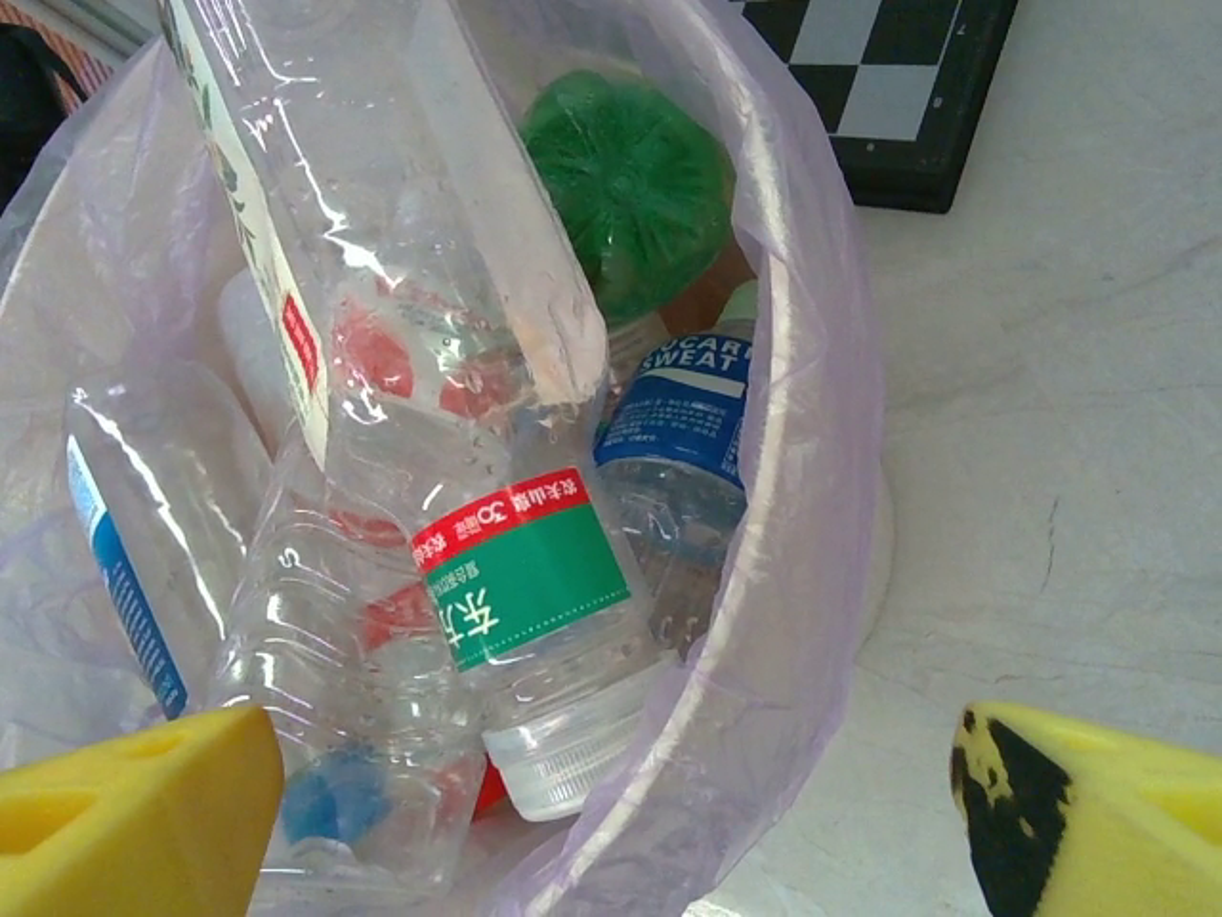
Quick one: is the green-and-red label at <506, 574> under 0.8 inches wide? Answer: no
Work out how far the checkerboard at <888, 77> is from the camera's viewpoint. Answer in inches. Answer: 15.3 inches
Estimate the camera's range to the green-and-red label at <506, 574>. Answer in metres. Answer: 0.135 metres
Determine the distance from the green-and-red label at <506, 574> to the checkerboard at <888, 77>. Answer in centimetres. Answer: 37.4 centimetres
